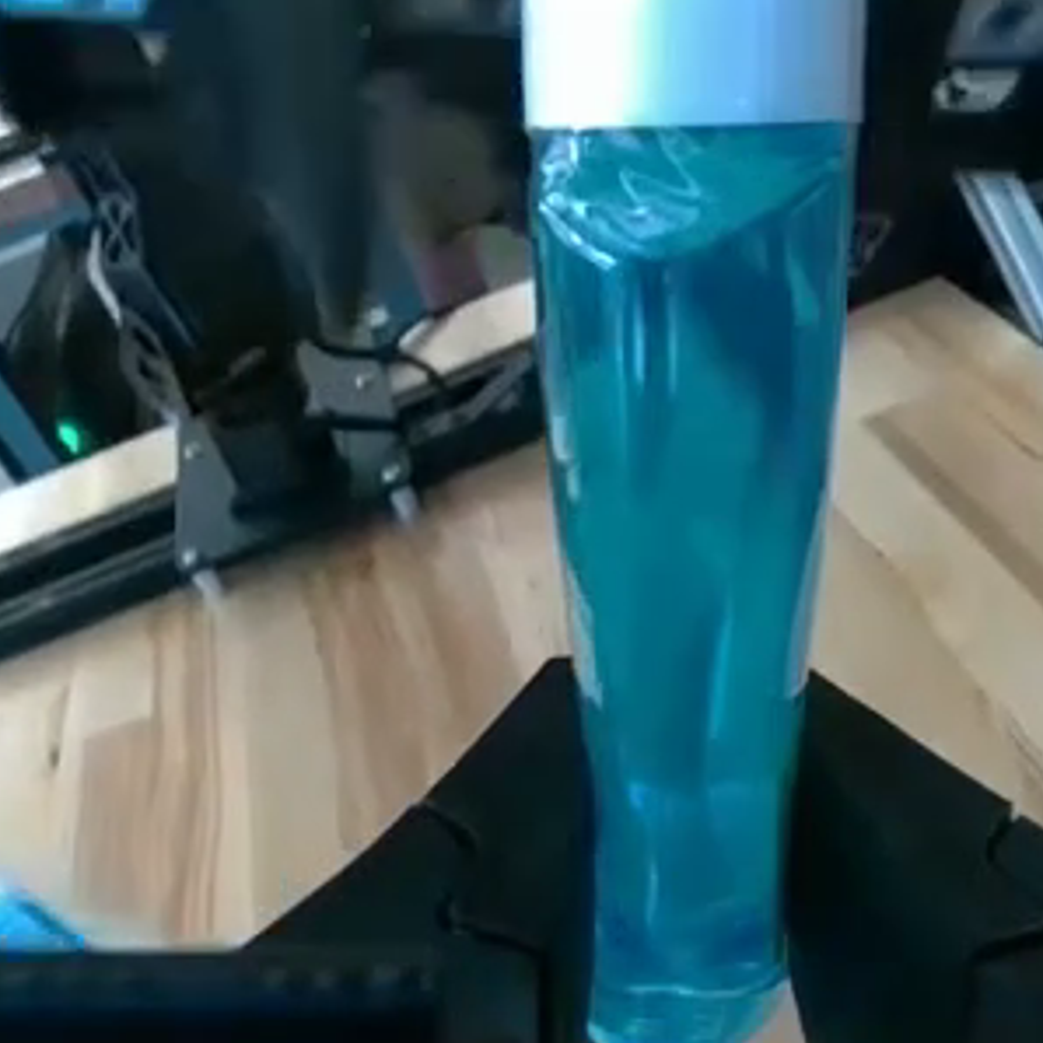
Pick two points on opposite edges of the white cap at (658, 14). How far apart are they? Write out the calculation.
Physical size ~ 2.1 cm
Edge pixels: (523, 14), (862, 14)
Size in the image = 862 - 523 = 339 px
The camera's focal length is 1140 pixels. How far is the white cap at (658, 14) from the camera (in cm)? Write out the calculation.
Distance from the camera = focal length * physical size / size in the image = 1140 * 2.1 / 339 = 7.1 cm
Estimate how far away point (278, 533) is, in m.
0.572
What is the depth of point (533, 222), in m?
0.075
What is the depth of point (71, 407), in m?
1.772
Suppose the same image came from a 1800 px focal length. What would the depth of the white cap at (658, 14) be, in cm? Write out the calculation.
Distance from the camera = focal length * physical size / size in the image = 1800 * 2.1 / 339 = 11.2 cm
